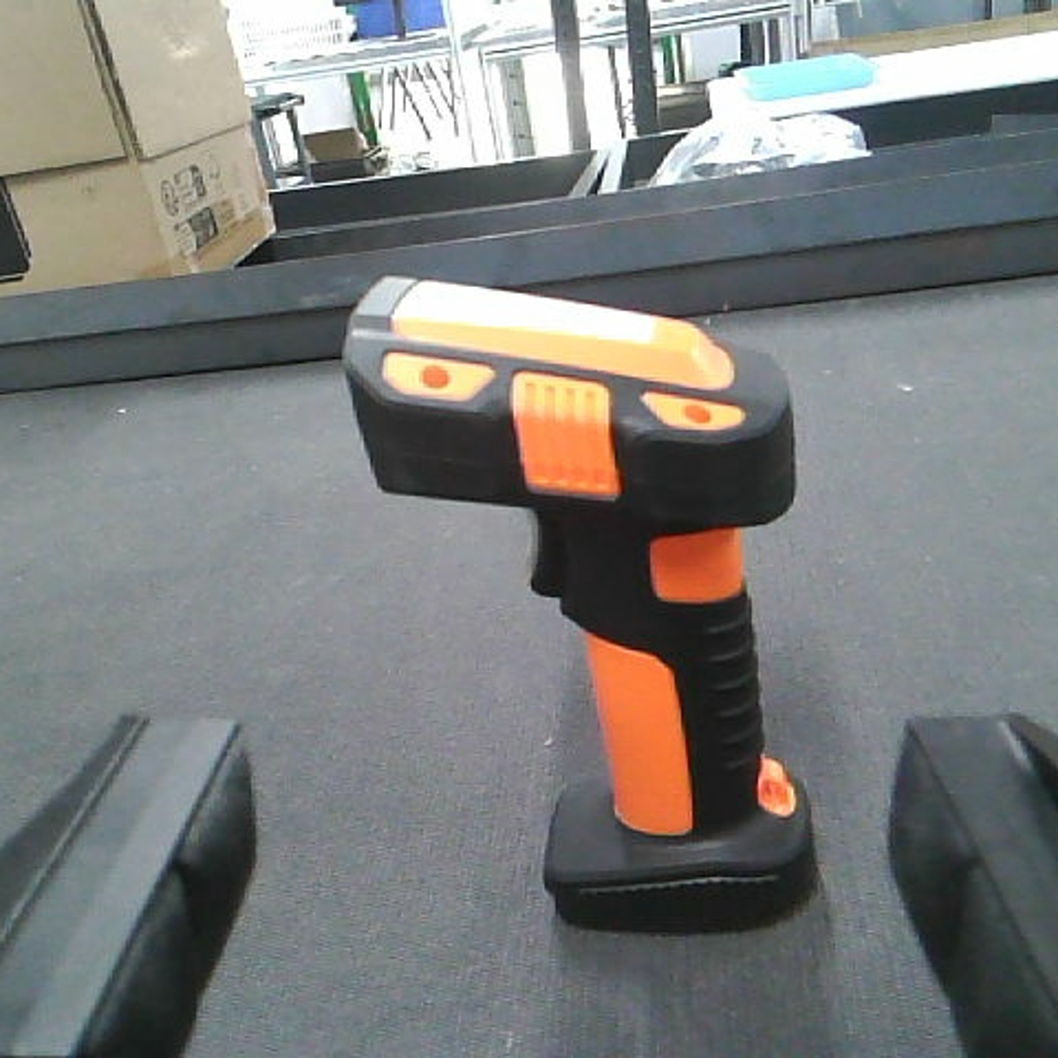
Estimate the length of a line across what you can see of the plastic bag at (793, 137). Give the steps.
Real size ≈ 27.2 cm
Opposite edges: (669, 154), (861, 128)
Size in the image = √((861 − 669)² + (154 − 128)²) = 194 px
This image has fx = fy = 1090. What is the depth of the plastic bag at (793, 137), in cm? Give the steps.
Distance = focal length × real size / size in the image = 1090 × 27.2 / 194 = 152.8 cm
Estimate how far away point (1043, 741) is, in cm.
10.2
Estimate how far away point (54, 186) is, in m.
0.86
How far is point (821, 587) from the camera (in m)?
0.47
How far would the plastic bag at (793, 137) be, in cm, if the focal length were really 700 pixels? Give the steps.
Distance = focal length × real size / size in the image = 700 × 27.2 / 194 = 98.1 cm
